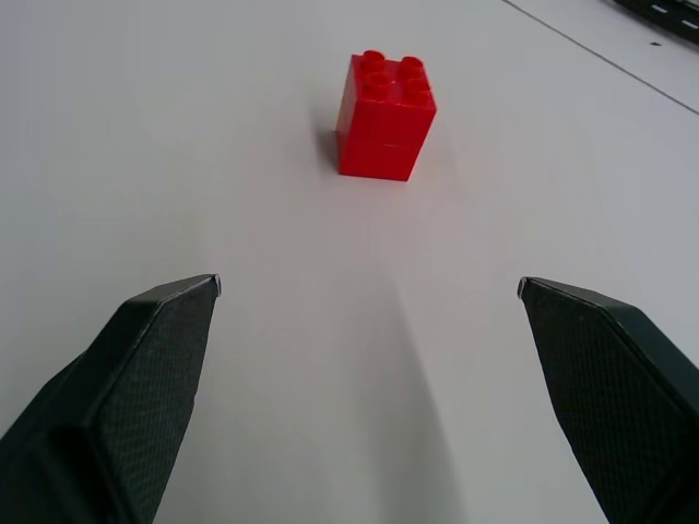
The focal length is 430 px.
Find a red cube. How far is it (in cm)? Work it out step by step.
Position in the image: (384, 115)
Opposite edges: (376, 178), (396, 60)
Size in the image = √((396 − 376)² + (178 − 60)²) = 120 px
Physical size ≈ 4.8 cm
Distance = focal length × physical size / size in the image = 430 × 4.8 / 120 = 17.2 cm
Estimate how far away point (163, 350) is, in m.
0.07
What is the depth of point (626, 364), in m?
0.06
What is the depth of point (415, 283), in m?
0.15
